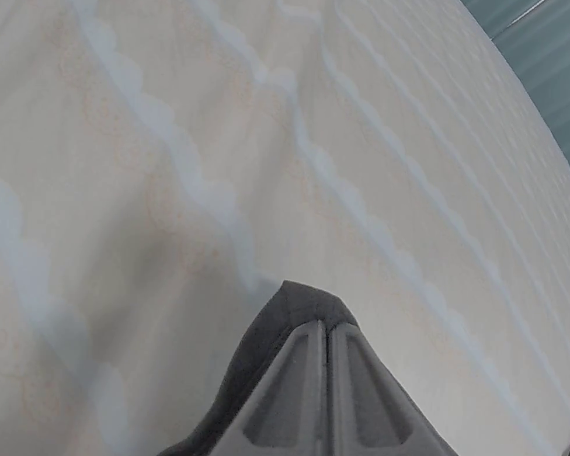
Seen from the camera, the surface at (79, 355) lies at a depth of 9.1 centimetres.
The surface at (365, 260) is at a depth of 16.5 centimetres.
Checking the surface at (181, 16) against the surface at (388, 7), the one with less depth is the surface at (181, 16).
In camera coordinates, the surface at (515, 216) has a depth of 30.4 centimetres.
